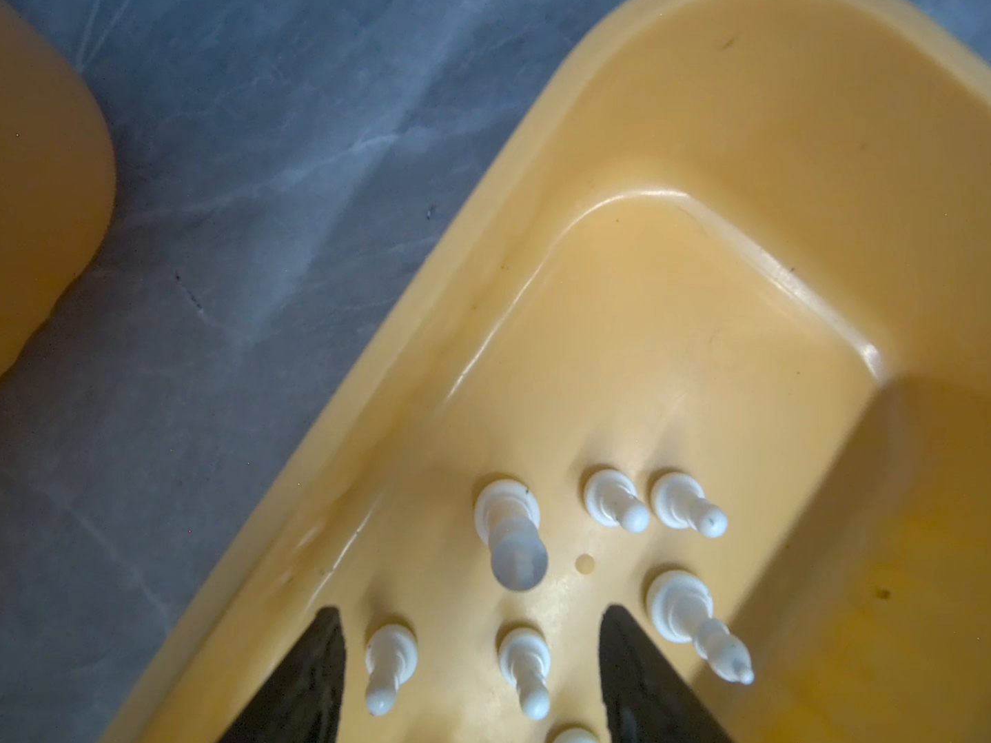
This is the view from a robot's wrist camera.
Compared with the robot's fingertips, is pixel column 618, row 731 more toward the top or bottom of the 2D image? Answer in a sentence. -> Pixel column 618, row 731 is closer to the bottom edge than the robot's fingertips.
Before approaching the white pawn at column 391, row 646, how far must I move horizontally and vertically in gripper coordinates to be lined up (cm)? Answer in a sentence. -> Aligning the claw with the white pawn at column 391, row 646 in the gripper's own frame takes 2.3 cm left and 4.3 cm down.
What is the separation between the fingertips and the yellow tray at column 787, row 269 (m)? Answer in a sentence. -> Distance from the claw tips to the yellow tray at column 787, row 269 is estimated at 0.137 m.
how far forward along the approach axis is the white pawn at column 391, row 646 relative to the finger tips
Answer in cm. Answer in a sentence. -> Along the gripper's pointing direction, the white pawn at column 391, row 646 lies ahead of the fingertips by 2.8 cm.
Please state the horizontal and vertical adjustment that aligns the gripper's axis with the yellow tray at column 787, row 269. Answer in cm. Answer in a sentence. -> Aligning the claw with the yellow tray at column 787, row 269 in the tool frame takes 10.0 cm right and 4.9 cm up.
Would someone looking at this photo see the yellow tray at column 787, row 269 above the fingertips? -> Yes.
